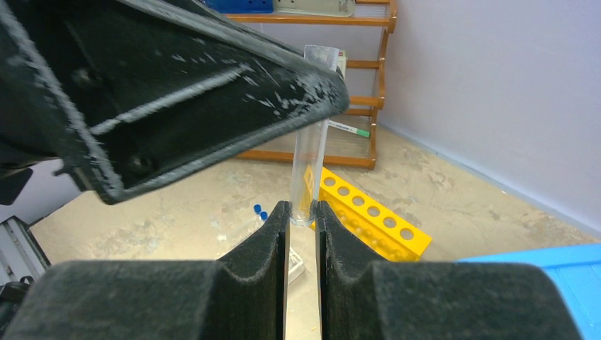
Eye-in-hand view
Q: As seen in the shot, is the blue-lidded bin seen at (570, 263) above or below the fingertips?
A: Below.
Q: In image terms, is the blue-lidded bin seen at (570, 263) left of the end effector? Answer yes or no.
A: no
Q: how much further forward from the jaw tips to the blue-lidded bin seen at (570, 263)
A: Roughly 5.4 cm.
